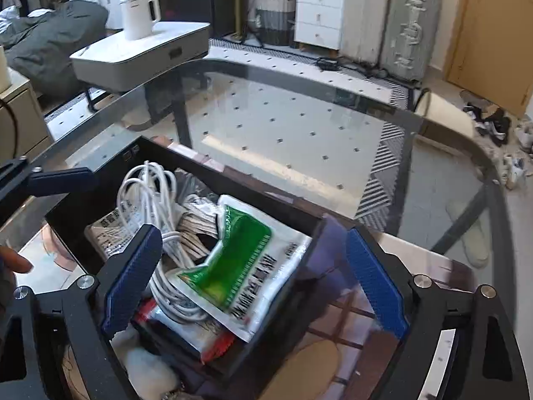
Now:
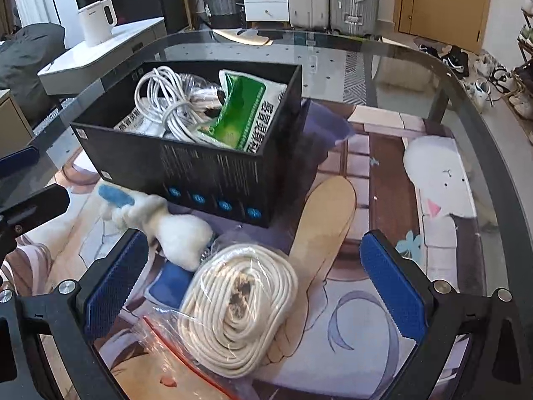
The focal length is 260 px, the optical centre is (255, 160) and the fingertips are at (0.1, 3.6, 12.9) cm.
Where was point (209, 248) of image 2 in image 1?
[171, 393]
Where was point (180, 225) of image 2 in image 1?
[144, 371]
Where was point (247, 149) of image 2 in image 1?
[230, 313]
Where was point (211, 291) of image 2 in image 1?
out of view
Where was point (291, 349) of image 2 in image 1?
out of view
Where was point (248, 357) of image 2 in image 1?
out of view
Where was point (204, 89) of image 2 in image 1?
[203, 202]
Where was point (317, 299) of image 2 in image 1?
out of view
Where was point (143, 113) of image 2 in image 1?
[124, 219]
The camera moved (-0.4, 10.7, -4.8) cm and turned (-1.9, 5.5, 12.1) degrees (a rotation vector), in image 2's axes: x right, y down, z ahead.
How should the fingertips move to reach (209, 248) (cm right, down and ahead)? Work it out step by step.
Same point in image 1: (171, 393)
Lens distortion: too large to triangulate
Depth ≈ 16.4 cm
Right of the camera ≈ -3.1 cm
Down from the camera ≈ 5.8 cm
From the fingertips = (right, down, depth) - fingertips = (-3.1, 5.8, 16.4) - (0.1, 3.6, 12.9) = (-3.2, 2.2, 3.5) cm
Would closing now pinch that exact spot? no
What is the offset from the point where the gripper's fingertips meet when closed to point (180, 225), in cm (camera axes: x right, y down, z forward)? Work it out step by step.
Same point in image 1: (144, 371)
Lens distortion: too large to triangulate
Depth ≈ 16.7 cm
Right of the camera ≈ -5.1 cm
Down from the camera ≈ 4.4 cm
From the fingertips = (right, down, depth) - fingertips = (-5.1, 4.4, 16.7) - (0.1, 3.6, 12.9) = (-5.2, 0.8, 3.8) cm
Would closing now pinch that exact spot? no
